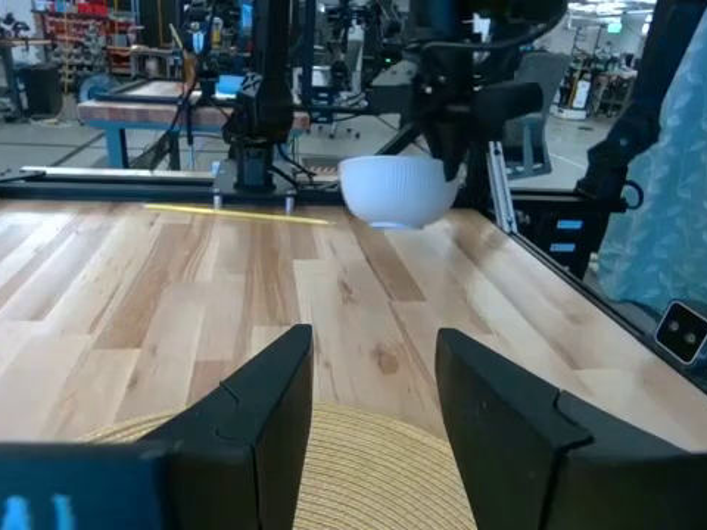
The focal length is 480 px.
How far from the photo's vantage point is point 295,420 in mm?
78

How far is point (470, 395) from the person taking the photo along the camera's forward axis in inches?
3.39

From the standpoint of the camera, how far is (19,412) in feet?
1.046

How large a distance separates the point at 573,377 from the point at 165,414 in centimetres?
32.6

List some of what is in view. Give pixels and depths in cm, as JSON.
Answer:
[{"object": "mat", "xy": [367, 464], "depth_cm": 30.3}, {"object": "white ribbed bowl", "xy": [398, 192], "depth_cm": 51.8}]

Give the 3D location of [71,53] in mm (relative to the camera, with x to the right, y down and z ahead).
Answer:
(-2169, -1624, 3580)

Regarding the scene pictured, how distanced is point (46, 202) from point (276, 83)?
383 mm

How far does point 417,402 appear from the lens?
0.360 m

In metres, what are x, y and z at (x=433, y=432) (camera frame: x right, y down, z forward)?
(0.056, 0.117, 0.335)

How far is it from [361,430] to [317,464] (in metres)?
0.042

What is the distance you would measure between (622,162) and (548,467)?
34.73 inches

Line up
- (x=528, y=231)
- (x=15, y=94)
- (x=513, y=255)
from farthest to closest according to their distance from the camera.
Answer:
(x=15, y=94), (x=528, y=231), (x=513, y=255)

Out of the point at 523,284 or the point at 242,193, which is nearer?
the point at 523,284

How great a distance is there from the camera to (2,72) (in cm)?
384.8

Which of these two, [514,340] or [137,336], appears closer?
[137,336]

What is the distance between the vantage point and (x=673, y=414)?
0.372m

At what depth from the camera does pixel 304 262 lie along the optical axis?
1.859 ft

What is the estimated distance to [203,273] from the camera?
524 millimetres
